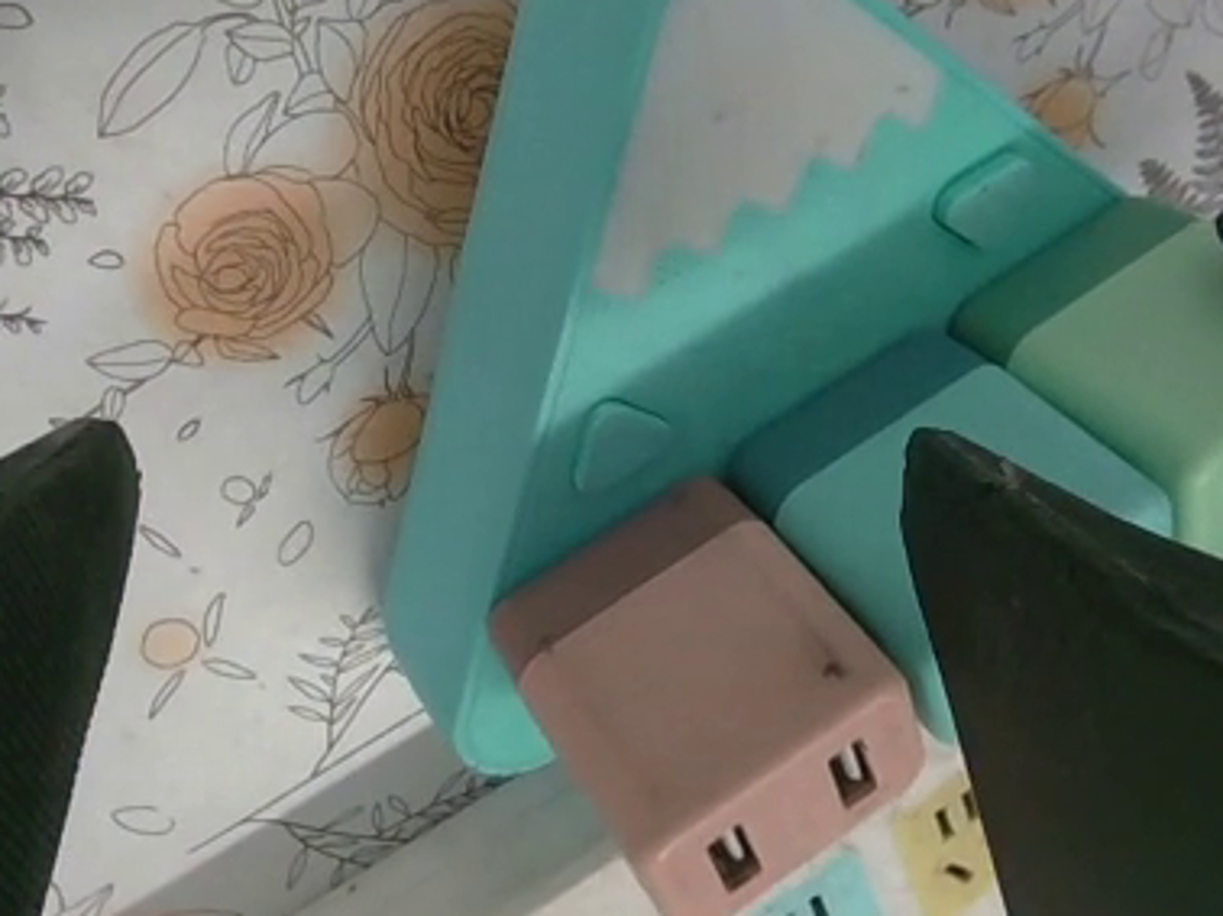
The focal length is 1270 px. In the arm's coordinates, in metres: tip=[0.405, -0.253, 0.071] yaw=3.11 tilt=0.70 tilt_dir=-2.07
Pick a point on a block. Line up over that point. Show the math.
Block: at (694, 208)
Where the gripper would land: (382, 320)
Gap right in the picture ≈ 0.030 m
Gap up in the picture ≈ 0.024 m
Picture right, in the arm's axes = (cos(yaw), sin(yaw)) = (cos(3.11), sin(3.11)) = (-1.000, 0.032)
Picture up, in the arm's axes = (-sin(yaw), cos(yaw)) = (-0.032, -1.000)
Move = gap right × picture right + gap up × picture up = 0.030 × (-1.000, 0.032) + 0.024 × (-0.032, -1.000) = (-0.031, -0.023) m
Goal = tip + move = (0.405, -0.253) + (-0.031, -0.023) = (0.374, -0.276) m
Length of the move = √((-0.031)² + (-0.023)²) = 0.039 m
Lined up to begin with (within 0.02 m)? 0.039 ≥ 0.02, so no
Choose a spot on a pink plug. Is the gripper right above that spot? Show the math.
Pink plug: at (726, 694)
Where the gripper would land: (382, 320)
Gap right in the picture ≈ 0.024 m
Gap up in the picture ≈ -0.033 m
Picture right, in the arm's axes = (cos(yaw), sin(yaw)) = (cos(3.11), sin(3.11)) = (-1.000, 0.032)
Picture up, in the arm's axes = (-sin(yaw), cos(yaw)) = (-0.032, -1.000)
Move = gap right × picture right + gap up × picture up = 0.024 × (-1.000, 0.032) + (-0.033) × (-0.032, -1.000) = (-0.023, 0.034) m
Goal = tip + move = (0.405, -0.253) + (-0.023, 0.034) = (0.382, -0.219) m
Length of the move = √((-0.023)² + 0.034²) = 0.041 m
Lined up (within 0.02 m)? 0.041 ≥ 0.02, so no
